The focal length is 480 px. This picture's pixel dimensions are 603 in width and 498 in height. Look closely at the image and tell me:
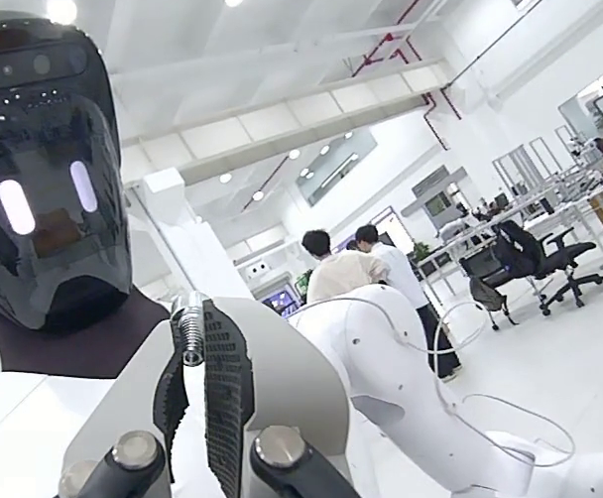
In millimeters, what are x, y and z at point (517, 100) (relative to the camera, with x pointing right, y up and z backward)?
(2407, 1676, -6064)

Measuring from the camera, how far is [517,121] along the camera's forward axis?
19.910ft

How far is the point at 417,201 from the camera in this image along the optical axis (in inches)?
247.26

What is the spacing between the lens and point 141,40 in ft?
15.30

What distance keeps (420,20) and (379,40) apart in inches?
22.26

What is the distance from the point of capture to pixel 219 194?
6.37 m

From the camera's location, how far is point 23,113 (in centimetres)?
31.6

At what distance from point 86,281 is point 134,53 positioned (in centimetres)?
500.5

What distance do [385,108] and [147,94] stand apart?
3224 millimetres

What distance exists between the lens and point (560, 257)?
10.556 ft

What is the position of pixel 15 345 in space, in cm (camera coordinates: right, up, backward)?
(-23.0, -7.4, -34.2)

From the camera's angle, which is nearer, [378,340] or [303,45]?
[378,340]

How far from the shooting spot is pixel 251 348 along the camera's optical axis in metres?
0.10

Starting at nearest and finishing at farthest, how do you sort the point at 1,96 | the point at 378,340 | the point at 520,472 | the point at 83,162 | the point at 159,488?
1. the point at 159,488
2. the point at 1,96
3. the point at 83,162
4. the point at 378,340
5. the point at 520,472

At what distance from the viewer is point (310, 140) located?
6.42 m

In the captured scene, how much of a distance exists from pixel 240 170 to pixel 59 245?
620.4cm

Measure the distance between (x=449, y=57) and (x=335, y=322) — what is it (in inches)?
291.70

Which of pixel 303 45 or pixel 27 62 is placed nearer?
pixel 27 62

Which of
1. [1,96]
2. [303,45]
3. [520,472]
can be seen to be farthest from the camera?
[303,45]

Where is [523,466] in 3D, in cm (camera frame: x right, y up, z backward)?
(23.4, -23.1, -50.2)

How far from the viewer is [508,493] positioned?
0.50 meters

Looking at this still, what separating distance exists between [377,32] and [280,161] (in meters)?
2.04

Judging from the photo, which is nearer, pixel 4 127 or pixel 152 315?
pixel 4 127
